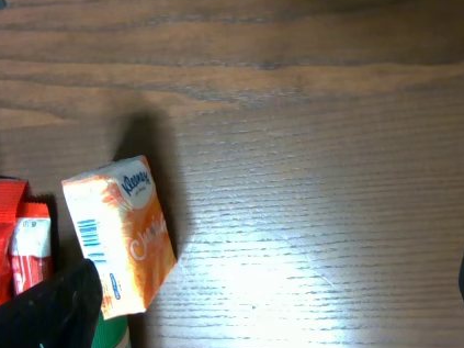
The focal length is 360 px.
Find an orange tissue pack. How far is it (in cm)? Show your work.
Pixel: (121, 237)
Edges: (102, 167), (147, 307)
Size in pixels = sqrt((147 - 102)^2 + (307 - 167)^2) = 147 px
Real size ≈ 7.4 cm
Depth = focal length * real size / size in pixels = 360 * 7.4 / 147 = 18.1 cm
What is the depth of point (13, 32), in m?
0.212
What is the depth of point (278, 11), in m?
0.199
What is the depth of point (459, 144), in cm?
20.3
